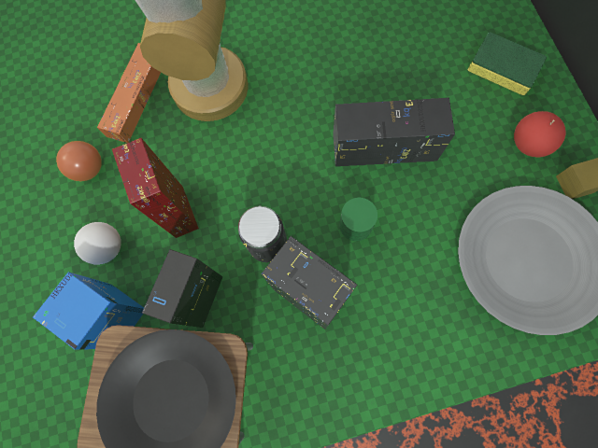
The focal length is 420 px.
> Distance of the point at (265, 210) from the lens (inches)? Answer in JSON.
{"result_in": 23.1}
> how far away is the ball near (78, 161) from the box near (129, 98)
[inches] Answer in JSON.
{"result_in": 5.6}
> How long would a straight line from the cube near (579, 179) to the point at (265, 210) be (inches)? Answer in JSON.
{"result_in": 19.1}
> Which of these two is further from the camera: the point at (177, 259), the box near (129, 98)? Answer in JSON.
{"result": "box near (129, 98)"}
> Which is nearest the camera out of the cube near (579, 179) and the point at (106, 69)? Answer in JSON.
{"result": "cube near (579, 179)"}
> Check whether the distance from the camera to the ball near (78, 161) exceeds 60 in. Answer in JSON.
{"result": false}
